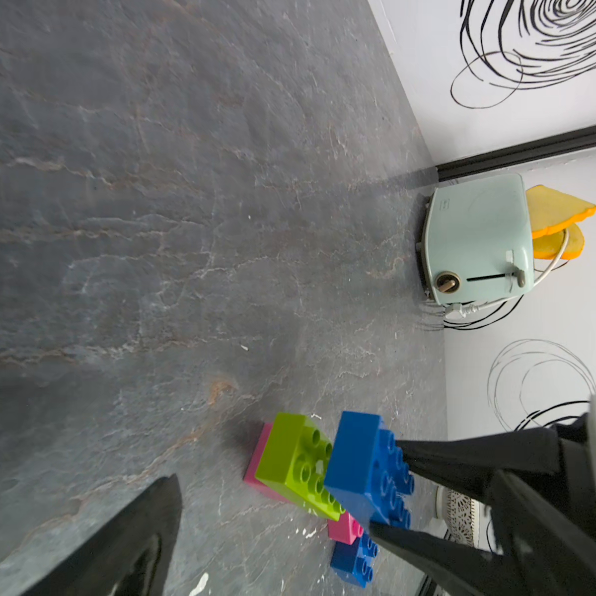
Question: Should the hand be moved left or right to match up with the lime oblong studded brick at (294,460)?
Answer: Left

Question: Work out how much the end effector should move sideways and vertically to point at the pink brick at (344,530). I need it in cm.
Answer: Right by 0.8cm; down by 16.4cm

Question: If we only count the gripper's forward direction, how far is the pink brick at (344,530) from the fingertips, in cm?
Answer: 8.6cm

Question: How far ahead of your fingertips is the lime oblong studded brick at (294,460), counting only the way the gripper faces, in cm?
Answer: 4.8cm

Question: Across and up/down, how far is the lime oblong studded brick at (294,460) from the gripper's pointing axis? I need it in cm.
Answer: Left by 1.8cm; down by 4.8cm

